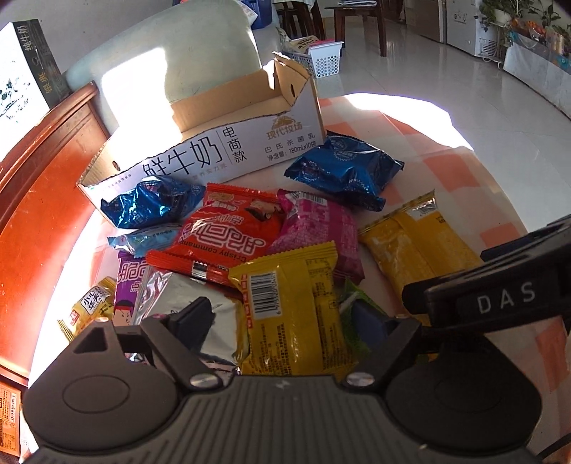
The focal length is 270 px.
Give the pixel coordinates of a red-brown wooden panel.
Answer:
(46, 178)

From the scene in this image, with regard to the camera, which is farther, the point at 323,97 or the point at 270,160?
the point at 323,97

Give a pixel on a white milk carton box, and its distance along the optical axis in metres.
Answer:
(228, 150), 0.257 metres

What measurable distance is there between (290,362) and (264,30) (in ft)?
4.99

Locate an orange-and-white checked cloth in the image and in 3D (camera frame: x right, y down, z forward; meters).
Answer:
(446, 150), at (0.204, -0.111, 0.270)

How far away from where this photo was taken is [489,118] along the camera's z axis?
872mm

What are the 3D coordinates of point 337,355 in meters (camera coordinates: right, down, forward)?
(0.029, 0.058, 0.125)

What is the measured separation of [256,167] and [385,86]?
1258 mm

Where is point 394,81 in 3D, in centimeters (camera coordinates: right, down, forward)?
(62.0, -87.3, 117.4)

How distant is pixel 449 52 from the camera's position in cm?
163.5

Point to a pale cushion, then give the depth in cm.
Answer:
[171,61], 33.1 cm

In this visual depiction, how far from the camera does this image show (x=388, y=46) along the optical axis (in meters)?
1.73

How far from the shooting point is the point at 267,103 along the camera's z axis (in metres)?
0.39

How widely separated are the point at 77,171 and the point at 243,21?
35.4 centimetres

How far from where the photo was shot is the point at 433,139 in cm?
28.6

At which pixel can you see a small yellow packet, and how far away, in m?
[293, 311], 0.138 m

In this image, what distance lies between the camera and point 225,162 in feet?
0.88

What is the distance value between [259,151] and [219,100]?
0.644 feet

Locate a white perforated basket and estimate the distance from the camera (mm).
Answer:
(327, 57), 1215 mm

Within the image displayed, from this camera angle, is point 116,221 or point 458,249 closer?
point 458,249

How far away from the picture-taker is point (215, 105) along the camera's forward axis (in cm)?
38.8

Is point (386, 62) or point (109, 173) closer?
point (109, 173)

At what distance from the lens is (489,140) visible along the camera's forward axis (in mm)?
764
